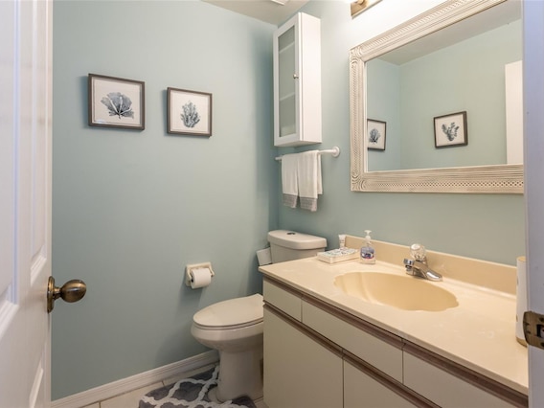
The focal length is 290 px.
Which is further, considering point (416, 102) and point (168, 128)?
point (168, 128)

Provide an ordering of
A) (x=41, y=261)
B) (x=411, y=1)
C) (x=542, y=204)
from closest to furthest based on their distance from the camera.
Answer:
(x=542, y=204) < (x=41, y=261) < (x=411, y=1)

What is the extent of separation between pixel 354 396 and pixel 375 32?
155 centimetres

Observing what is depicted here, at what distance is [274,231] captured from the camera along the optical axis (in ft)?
6.92

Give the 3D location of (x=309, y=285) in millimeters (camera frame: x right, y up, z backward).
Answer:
(145, -310, -1107)

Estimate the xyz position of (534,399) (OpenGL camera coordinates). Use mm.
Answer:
(387, -288, -415)

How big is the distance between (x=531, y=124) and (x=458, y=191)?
800mm

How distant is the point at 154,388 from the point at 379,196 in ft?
5.49

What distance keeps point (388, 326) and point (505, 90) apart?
2.98 feet

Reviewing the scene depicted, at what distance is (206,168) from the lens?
192cm

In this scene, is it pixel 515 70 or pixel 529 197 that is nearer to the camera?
pixel 529 197

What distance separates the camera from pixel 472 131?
1.09m

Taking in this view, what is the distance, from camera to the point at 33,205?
1.73 ft

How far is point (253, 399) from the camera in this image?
5.26ft

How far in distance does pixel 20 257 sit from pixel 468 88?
1392mm

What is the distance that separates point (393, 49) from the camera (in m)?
1.34

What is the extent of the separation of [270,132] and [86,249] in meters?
1.35

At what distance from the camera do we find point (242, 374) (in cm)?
162

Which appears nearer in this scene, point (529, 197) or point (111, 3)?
point (529, 197)

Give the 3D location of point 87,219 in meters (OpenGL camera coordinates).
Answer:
(-0.98, -0.08, -1.62)

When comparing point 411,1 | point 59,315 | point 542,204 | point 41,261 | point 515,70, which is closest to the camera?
point 542,204

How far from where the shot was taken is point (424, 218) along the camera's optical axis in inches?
49.3

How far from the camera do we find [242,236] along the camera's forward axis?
2.06 metres
